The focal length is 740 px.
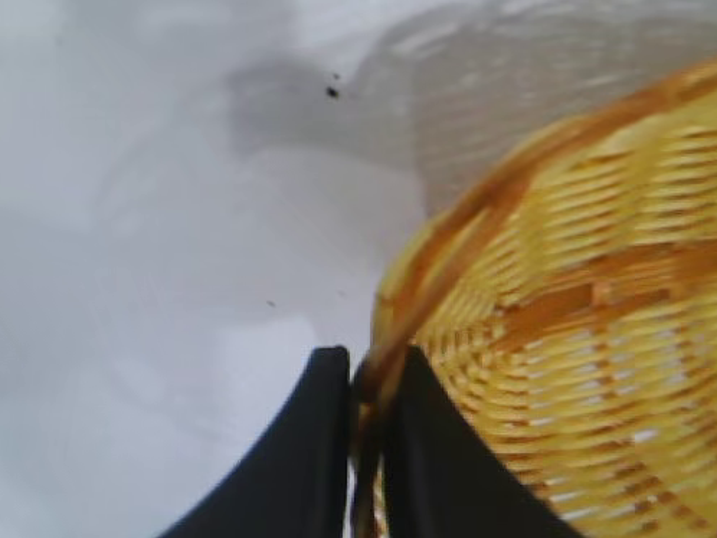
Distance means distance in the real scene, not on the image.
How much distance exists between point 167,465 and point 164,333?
0.152 feet

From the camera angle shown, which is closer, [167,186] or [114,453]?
[167,186]

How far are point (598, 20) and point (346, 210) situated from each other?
0.080 m

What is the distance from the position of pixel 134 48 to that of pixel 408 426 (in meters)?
0.123

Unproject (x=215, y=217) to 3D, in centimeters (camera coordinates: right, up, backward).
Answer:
(-3.8, 1.4, -19.6)

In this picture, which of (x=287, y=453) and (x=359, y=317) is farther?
(x=359, y=317)

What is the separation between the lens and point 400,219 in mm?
202

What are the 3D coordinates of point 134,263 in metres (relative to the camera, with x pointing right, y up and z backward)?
(-0.060, 0.001, -0.200)

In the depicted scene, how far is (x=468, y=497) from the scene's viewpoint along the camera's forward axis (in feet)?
0.262

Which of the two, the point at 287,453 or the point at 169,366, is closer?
the point at 287,453

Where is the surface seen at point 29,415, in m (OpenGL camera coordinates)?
(-0.094, -0.042, -0.217)

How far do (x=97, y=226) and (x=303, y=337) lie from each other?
6.4 centimetres

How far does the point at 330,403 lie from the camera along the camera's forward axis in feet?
0.328

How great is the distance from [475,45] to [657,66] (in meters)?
0.048

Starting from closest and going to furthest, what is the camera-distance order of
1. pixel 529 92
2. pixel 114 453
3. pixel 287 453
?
pixel 287 453
pixel 529 92
pixel 114 453

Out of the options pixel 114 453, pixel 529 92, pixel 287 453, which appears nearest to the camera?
pixel 287 453

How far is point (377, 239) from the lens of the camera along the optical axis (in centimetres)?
20.4

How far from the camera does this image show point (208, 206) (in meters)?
0.194

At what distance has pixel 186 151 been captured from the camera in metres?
0.187

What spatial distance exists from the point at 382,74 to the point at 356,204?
1.40 inches

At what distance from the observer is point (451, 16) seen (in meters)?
0.179

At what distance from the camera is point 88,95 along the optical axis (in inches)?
7.03

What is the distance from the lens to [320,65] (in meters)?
0.181
